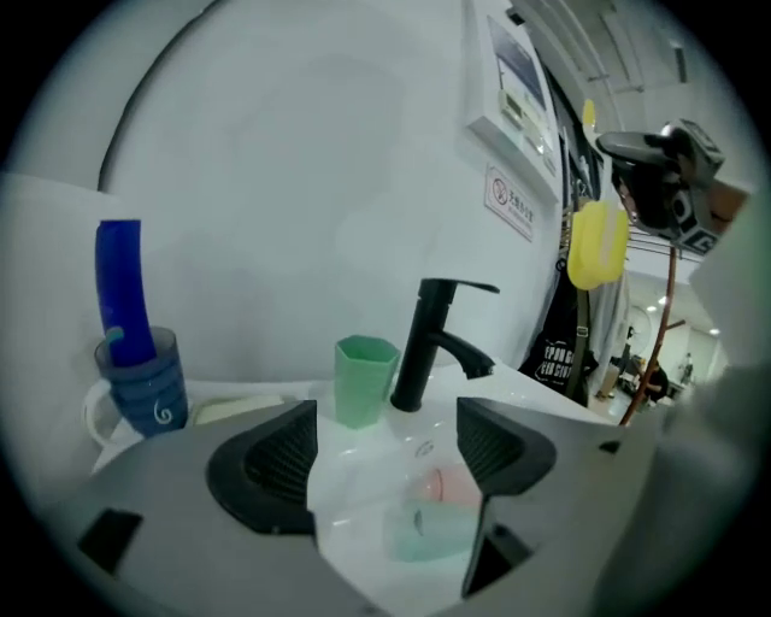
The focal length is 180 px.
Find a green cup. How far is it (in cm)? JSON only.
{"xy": [366, 380], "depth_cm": 16.6}
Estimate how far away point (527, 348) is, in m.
0.543
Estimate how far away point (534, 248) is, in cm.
47.2
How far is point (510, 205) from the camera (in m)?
0.383
